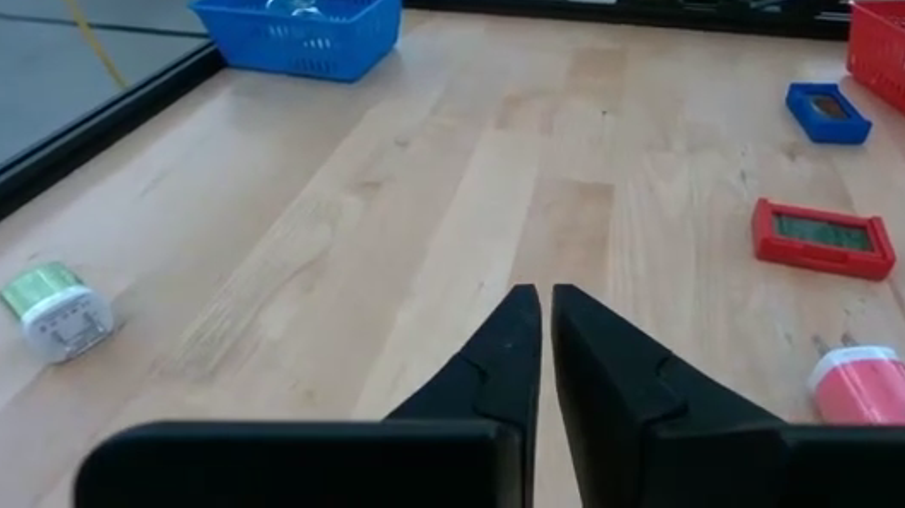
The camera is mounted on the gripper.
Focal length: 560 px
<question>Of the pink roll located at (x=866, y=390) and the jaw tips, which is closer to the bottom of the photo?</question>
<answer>The pink roll located at (x=866, y=390)</answer>
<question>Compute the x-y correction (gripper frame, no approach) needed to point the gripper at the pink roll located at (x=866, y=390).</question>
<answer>12.6 cm right / 7.4 cm down</answer>
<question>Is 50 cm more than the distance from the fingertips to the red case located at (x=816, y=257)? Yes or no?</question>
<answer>Yes</answer>
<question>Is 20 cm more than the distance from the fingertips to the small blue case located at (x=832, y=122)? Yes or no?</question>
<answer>No</answer>
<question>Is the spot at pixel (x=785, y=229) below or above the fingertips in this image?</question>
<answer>Above</answer>
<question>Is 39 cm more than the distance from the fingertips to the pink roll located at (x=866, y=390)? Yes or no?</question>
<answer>Yes</answer>
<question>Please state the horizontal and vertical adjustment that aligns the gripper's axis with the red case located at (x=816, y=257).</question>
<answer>15.6 cm right / 6.5 cm down</answer>
